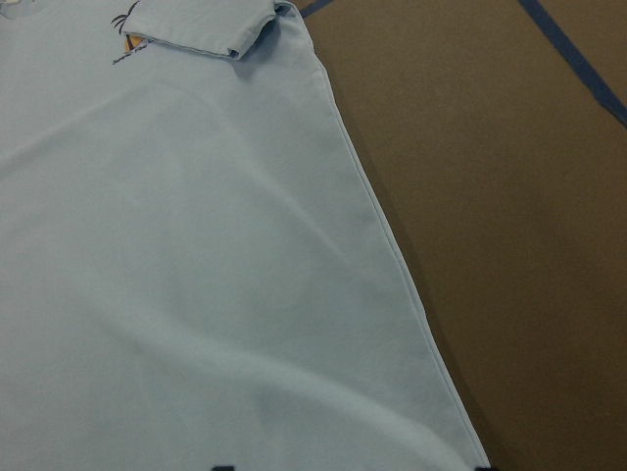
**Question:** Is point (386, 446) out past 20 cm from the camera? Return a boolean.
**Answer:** true

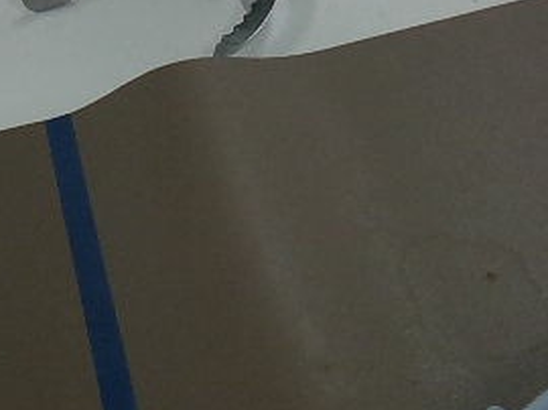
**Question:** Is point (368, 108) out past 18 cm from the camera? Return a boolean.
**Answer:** true

